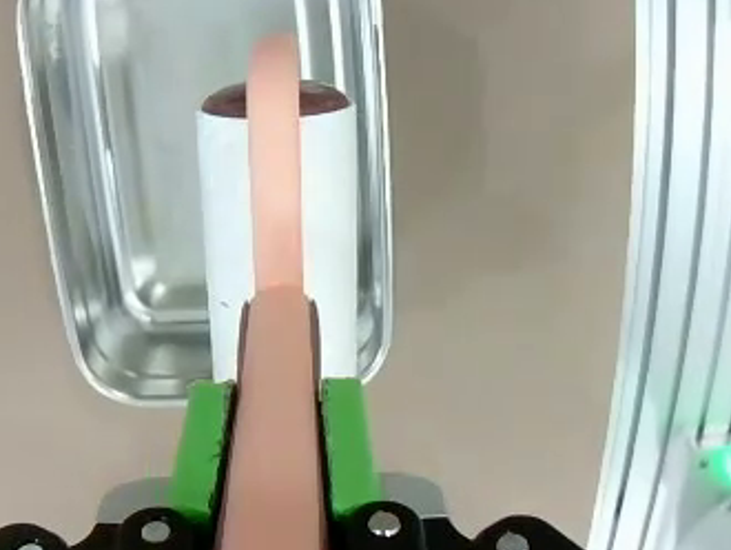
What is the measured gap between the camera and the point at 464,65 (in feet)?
1.079

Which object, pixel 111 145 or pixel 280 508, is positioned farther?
pixel 111 145

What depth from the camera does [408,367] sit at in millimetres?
382

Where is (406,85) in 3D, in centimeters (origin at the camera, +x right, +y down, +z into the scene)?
(1.8, -7.9, 33.0)

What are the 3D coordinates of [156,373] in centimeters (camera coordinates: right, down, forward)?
(-8.6, 4.2, 32.4)

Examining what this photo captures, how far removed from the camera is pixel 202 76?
1.051 ft

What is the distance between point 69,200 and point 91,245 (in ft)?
0.087

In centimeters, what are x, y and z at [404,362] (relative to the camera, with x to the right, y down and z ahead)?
(1.9, 4.2, 38.1)

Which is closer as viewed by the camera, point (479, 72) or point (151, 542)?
point (151, 542)

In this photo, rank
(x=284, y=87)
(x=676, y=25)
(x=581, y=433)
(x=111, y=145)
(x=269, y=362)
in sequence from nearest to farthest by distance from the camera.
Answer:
(x=269, y=362)
(x=284, y=87)
(x=111, y=145)
(x=581, y=433)
(x=676, y=25)

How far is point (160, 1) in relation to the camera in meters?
0.305

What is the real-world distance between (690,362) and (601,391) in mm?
212

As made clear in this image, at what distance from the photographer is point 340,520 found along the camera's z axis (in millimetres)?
113

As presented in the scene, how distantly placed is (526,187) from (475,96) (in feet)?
0.155

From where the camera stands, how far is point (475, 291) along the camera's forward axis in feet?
1.211

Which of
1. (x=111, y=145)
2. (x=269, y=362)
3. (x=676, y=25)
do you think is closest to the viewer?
(x=269, y=362)

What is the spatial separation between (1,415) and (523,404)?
0.866 ft

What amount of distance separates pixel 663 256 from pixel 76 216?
39.6cm

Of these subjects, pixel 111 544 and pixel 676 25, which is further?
pixel 676 25

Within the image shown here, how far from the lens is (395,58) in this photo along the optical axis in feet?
1.067

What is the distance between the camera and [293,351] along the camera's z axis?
152 millimetres

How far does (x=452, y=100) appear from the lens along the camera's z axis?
0.334 metres
